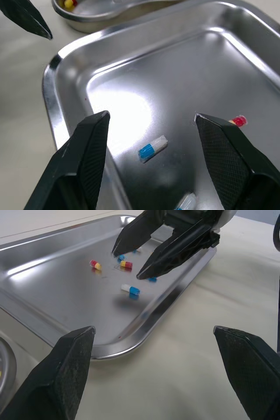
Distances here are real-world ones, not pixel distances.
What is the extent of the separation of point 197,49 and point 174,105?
75mm

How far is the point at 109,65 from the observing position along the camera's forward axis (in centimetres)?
17.0

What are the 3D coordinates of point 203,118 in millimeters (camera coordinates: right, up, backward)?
(35, -7, -94)

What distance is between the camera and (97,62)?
0.166 m

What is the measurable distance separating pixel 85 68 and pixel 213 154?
13.3 cm

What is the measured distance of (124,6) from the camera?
17.8 cm

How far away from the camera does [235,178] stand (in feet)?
0.206

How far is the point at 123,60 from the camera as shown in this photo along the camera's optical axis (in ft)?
0.567

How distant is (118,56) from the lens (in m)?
0.171

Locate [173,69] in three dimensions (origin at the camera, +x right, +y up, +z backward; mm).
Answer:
(34, 36, -170)

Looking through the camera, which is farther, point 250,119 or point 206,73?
point 206,73

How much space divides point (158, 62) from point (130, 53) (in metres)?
0.030

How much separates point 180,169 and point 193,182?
13 mm

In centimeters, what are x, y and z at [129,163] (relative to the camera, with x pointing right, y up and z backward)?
(-0.8, -4.4, -12.9)

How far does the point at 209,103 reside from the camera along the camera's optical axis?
15.1 centimetres

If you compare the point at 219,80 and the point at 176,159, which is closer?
the point at 176,159

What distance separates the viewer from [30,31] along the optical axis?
136 mm

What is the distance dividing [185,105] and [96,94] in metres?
0.082

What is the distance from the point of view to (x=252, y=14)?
0.163m

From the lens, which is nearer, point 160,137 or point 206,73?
point 160,137

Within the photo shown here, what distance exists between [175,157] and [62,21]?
0.201 meters
